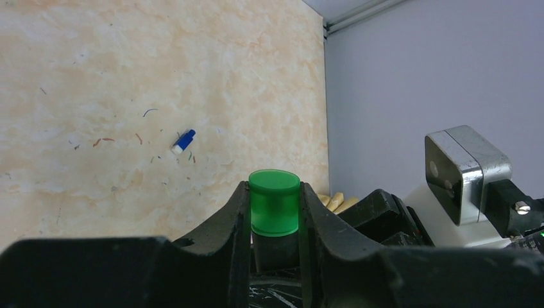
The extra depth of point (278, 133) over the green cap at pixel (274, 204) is 40 cm.
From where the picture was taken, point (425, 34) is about 61 cm away.
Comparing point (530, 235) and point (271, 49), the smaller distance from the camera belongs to point (530, 235).
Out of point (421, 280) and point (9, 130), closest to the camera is point (421, 280).
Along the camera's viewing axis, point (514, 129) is 49 cm out.
